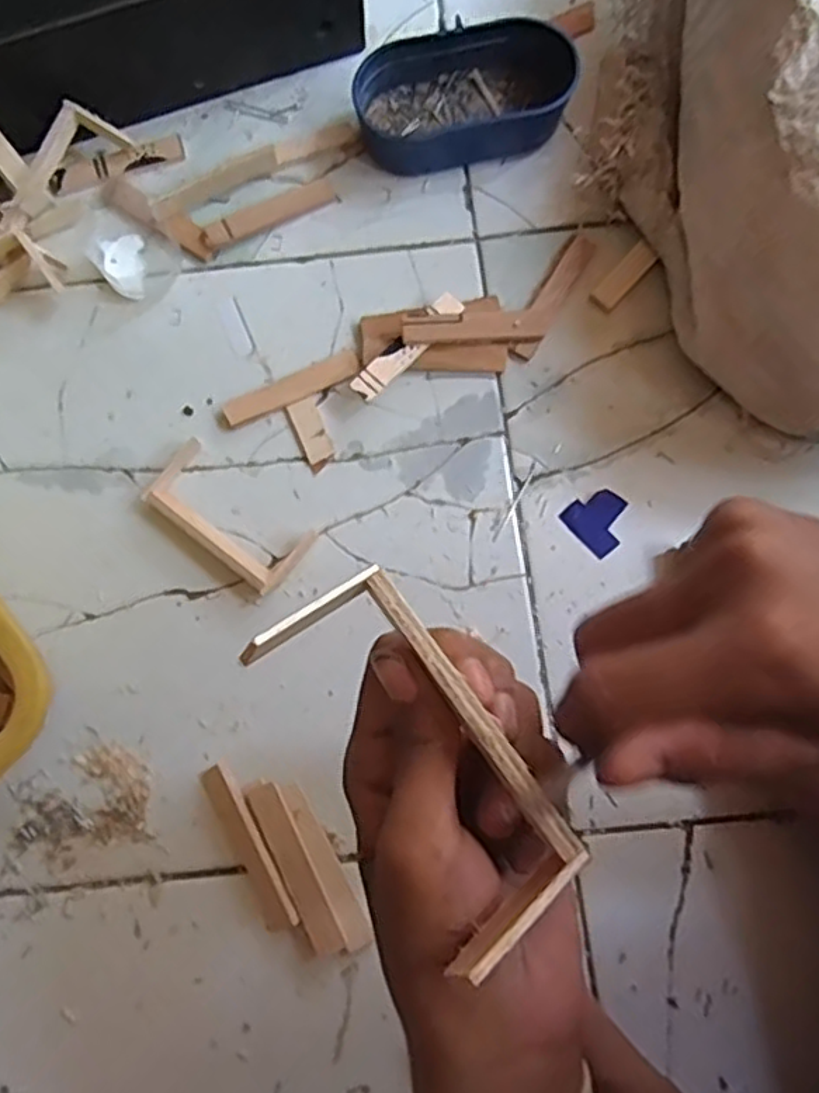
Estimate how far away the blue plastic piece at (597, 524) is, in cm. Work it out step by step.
Edges: (573, 501), (618, 546)
Actual size ≈ 4.2 cm
Size in the image = √((618 − 573)² + (546 − 501)²) = 64 px
Focal length ≈ 790 px
Distance from the camera = focal length × actual size / size in the image = 790 × 4.2 / 64 = 51.8 cm
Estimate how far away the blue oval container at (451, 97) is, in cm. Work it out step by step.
Edges: (356, 116), (579, 73)
Actual size ≈ 16.3 cm
Size in the image = √((579 − 356)² + (116 − 73)²) = 227 px
Distance from the camera = focal length × actual size / size in the image = 790 × 16.3 / 227 = 56.7 cm
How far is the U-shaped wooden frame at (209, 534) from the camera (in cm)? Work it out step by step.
Edges: (166, 465), (295, 568)
Actual size ≈ 10.8 cm
Size in the image = √((295 − 166)² + (568 − 465)²) = 165 px
Distance from the camera = focal length × actual size / size in the image = 790 × 10.8 / 165 = 51.7 cm
